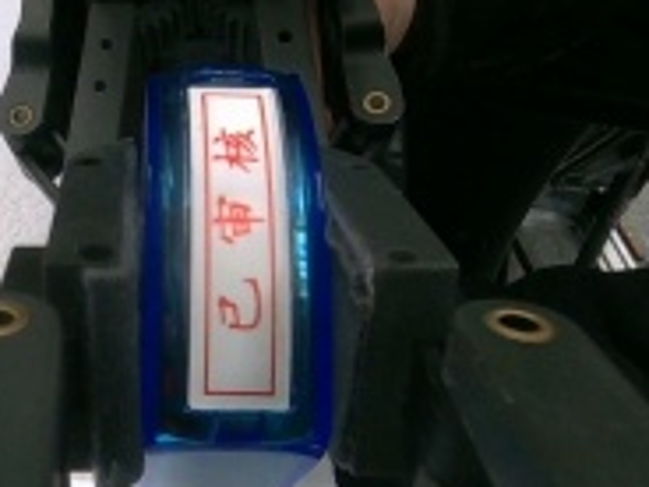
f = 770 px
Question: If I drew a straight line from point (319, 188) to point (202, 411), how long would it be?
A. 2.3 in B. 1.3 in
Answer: B

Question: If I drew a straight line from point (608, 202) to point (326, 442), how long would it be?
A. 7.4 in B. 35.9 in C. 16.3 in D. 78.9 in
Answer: B

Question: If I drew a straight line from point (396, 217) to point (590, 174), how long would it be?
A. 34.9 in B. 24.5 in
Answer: A

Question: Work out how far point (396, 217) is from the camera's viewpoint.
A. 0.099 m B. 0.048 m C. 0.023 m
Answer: A

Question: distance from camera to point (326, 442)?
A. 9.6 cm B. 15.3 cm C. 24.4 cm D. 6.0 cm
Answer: A

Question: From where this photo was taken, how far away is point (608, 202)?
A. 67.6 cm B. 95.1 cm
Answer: B

